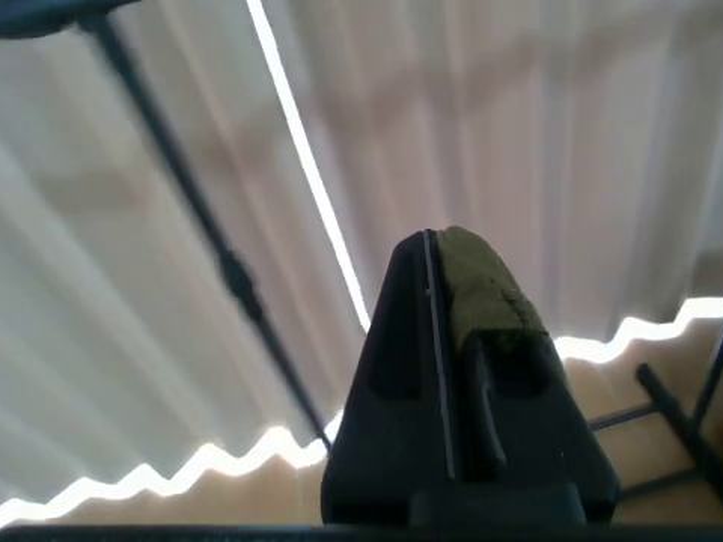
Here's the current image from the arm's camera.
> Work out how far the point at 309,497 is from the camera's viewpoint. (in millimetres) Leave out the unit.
1065
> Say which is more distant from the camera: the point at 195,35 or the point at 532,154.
point at 532,154
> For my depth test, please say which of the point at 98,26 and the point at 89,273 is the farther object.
point at 89,273
